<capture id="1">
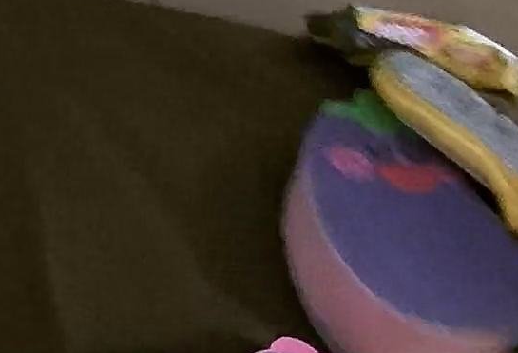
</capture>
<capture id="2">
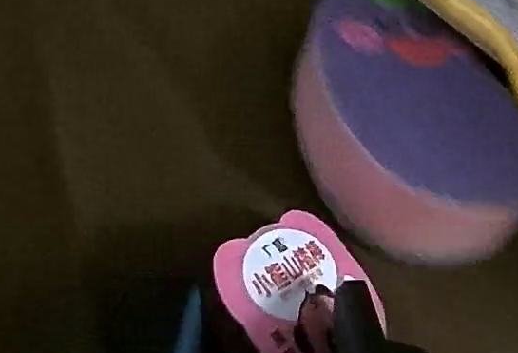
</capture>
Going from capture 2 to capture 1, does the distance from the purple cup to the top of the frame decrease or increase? Increase.
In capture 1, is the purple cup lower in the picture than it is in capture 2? Yes.
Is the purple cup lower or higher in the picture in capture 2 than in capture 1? Higher.
